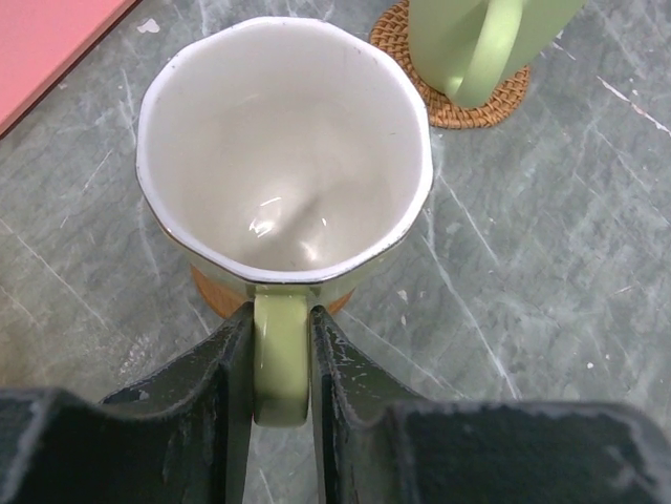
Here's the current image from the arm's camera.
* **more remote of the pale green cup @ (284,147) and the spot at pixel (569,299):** spot at pixel (569,299)
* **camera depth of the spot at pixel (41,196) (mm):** 233
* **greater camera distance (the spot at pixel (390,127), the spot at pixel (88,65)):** spot at pixel (88,65)
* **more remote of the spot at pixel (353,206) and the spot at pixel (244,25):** spot at pixel (353,206)
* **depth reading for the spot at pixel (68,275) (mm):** 223
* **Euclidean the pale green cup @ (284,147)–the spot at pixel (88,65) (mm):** 173
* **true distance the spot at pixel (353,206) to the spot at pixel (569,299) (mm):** 150
